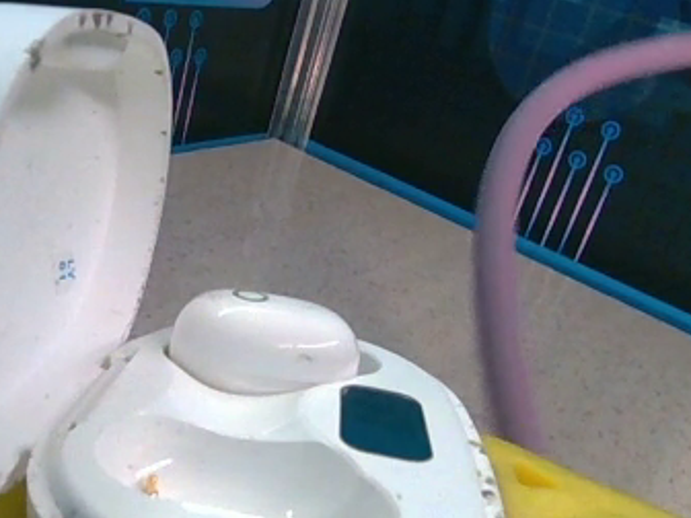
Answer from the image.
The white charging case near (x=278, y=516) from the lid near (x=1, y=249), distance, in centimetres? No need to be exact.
About 3 cm.
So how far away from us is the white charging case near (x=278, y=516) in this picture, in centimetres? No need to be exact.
About 6 cm.
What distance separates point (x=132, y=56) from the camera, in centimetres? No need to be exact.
About 8 cm.
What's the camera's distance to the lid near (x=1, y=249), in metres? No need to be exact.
About 0.06 m.
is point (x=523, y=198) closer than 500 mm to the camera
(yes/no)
No.
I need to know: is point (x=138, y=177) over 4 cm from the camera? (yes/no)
Yes.
